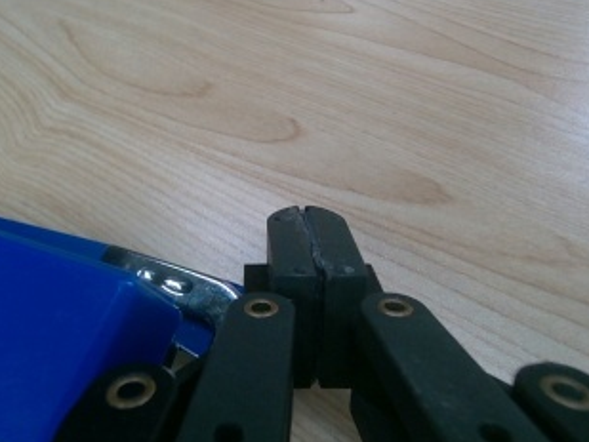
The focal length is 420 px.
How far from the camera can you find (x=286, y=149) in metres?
0.136

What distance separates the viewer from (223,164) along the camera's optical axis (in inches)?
5.35

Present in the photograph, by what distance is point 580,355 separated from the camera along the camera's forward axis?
9.7 cm

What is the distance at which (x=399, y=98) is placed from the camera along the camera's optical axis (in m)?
0.141

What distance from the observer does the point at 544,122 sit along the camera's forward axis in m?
0.129

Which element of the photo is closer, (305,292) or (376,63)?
(305,292)

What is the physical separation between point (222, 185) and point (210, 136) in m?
0.022

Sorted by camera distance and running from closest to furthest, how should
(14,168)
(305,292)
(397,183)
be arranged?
1. (305,292)
2. (397,183)
3. (14,168)

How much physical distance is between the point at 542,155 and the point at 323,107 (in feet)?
0.222

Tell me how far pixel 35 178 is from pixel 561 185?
16.9 cm

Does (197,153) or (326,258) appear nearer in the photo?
(326,258)

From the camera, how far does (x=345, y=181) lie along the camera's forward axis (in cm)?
12.7

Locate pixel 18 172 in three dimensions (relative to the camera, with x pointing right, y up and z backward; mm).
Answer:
(-102, 18, -146)

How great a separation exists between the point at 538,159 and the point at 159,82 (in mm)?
134

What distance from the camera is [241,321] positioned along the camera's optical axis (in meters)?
0.067

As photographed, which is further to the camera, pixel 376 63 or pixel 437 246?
pixel 376 63

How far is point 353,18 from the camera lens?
0.164 m

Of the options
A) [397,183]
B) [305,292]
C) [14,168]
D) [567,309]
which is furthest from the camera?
[14,168]

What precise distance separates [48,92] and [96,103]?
0.026 m

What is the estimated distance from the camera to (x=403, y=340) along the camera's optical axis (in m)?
0.064

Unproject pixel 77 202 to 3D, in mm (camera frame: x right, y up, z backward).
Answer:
(-74, 6, -136)

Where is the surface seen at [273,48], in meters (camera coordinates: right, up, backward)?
(-0.008, 0.067, -0.161)

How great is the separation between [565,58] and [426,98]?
0.047m
